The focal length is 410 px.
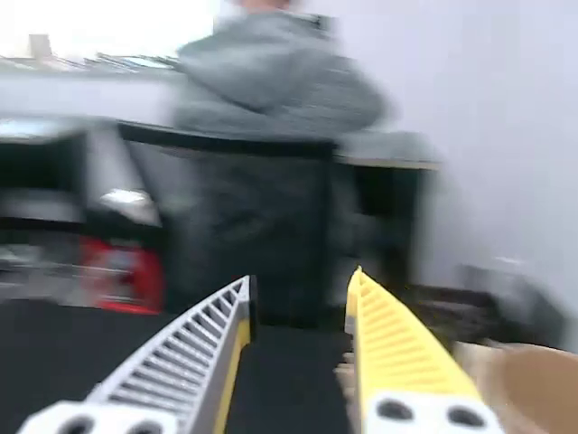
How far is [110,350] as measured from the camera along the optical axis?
50.5cm

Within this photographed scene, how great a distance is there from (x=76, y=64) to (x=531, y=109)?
1749 mm

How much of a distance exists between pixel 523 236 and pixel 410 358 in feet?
4.870

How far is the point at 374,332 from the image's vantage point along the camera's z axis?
10.0 centimetres

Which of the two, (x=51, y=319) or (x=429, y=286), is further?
(x=429, y=286)

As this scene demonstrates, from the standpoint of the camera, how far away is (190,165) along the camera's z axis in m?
0.795

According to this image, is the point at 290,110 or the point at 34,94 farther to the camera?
the point at 34,94

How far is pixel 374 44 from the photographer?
1629 mm

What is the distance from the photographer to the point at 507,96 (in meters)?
1.428

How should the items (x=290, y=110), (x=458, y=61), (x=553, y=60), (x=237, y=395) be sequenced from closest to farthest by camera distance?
(x=237, y=395), (x=290, y=110), (x=553, y=60), (x=458, y=61)

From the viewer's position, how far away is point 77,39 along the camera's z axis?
5.655 ft

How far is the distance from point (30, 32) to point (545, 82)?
1.937m

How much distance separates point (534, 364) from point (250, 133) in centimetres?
59.4

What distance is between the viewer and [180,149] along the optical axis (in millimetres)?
788

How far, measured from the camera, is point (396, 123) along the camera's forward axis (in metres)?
1.694

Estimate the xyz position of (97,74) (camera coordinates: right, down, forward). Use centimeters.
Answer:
(-77.9, -58.7, 176.4)

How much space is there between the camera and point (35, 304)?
584 millimetres

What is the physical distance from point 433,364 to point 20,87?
7.029ft

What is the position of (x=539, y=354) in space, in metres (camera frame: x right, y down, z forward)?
(0.159, 0.087, 0.250)

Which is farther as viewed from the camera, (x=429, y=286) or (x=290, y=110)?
(x=429, y=286)

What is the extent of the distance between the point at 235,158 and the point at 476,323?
4.080 ft

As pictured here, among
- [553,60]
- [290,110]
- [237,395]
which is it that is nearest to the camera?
[237,395]

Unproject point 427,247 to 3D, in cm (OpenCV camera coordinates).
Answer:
(63.7, 15.1, 176.5)
